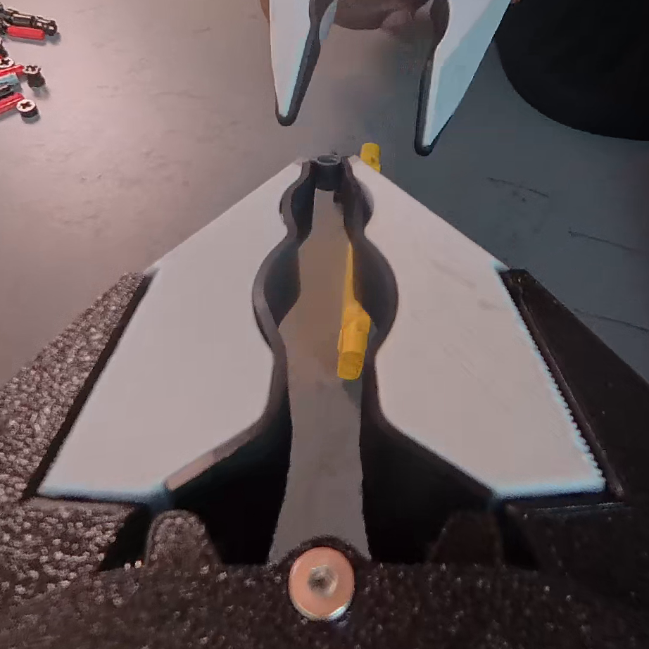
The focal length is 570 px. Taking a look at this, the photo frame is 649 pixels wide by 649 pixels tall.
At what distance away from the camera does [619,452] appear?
71mm

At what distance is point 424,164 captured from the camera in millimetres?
241

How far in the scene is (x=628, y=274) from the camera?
0.225 m

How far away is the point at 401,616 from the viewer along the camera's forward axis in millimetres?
55

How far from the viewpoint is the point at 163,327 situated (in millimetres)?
87

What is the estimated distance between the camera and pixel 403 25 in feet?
0.933

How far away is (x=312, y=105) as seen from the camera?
0.825 feet

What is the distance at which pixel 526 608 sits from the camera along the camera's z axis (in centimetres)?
5.6

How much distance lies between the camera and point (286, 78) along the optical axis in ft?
0.538
